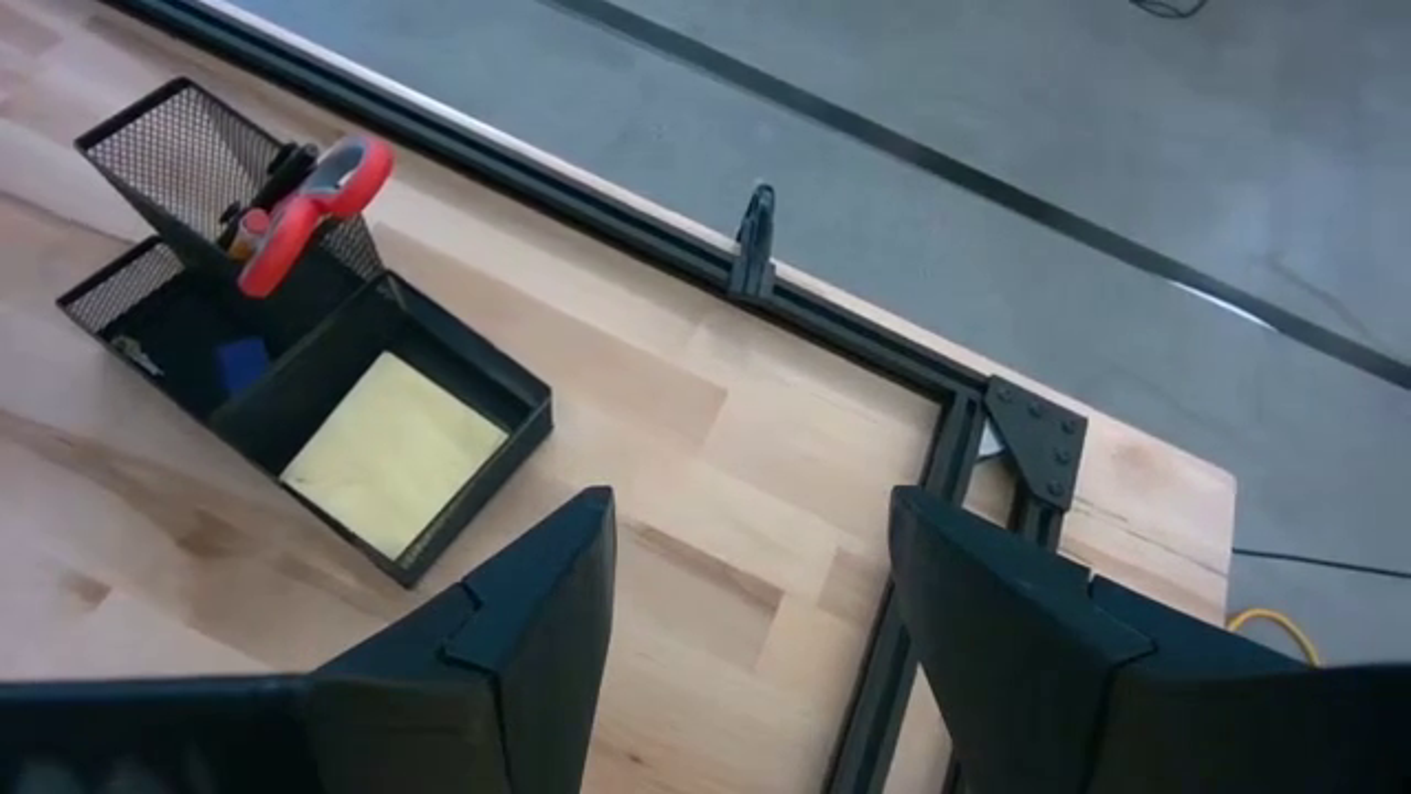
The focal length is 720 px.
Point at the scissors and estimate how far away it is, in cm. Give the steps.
Location: (311, 201)
Opposite edges: (245, 264), (380, 141)
Apparent size = sqrt((380 - 245)**2 + (264 - 141)**2) = 183 px
Actual size ~ 6.4 cm
Distance from the camera = focal length * actual size / apparent size = 720 * 6.4 / 183 = 25.2 cm
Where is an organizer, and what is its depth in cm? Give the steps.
Location: (184, 155)
Opposite edges: (201, 422), (363, 225)
Apparent size = sqrt((363 - 201)**2 + (422 - 225)**2) = 255 px
Actual size ~ 12.5 cm
Distance from the camera = focal length * actual size / apparent size = 720 * 12.5 / 255 = 35.3 cm
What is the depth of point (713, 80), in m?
1.719
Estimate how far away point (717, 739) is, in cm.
32.7
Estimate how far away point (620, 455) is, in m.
0.378
